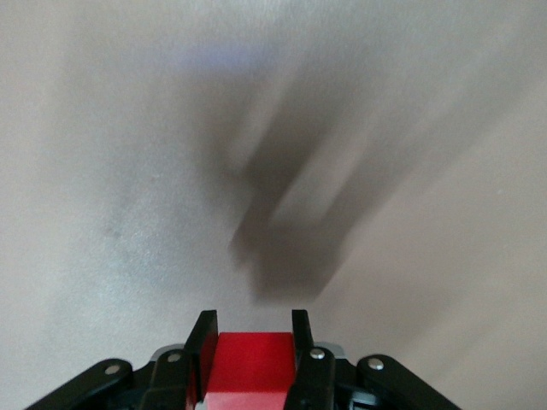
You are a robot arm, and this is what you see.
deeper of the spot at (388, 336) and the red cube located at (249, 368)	spot at (388, 336)
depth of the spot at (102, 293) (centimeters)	18.2
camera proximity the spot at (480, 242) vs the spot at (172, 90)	spot at (172, 90)
